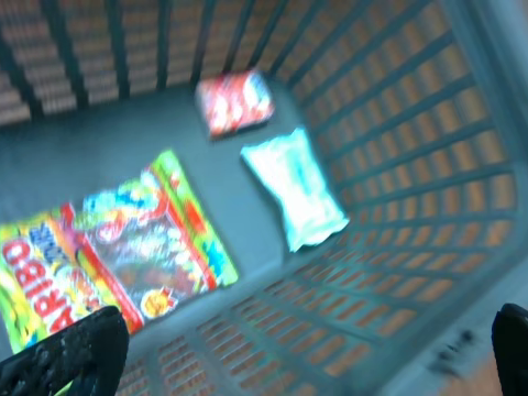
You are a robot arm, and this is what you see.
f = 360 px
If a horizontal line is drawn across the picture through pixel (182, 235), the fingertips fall below it.
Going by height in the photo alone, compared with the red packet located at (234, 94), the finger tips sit lower.
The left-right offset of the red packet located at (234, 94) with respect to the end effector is 8.4 centimetres left.
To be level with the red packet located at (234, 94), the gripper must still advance 32.4 centimetres.
